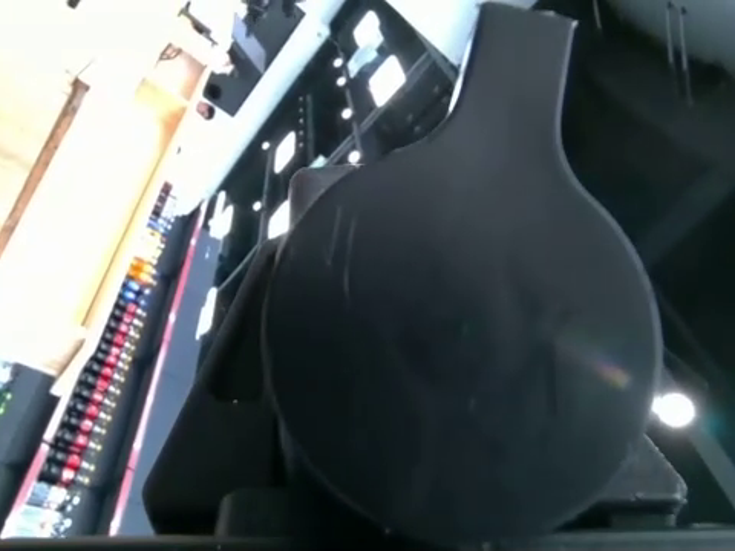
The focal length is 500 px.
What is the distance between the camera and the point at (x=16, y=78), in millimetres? Looks like 528 millimetres.
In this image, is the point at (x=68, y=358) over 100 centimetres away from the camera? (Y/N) N
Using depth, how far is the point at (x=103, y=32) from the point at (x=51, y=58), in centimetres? Looks like 6.4 centimetres.
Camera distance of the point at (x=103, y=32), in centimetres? Somewhere near 54.1 centimetres.
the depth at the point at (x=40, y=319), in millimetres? It's 741 millimetres away.
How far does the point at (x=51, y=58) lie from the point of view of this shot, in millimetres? Estimated at 522 millimetres.
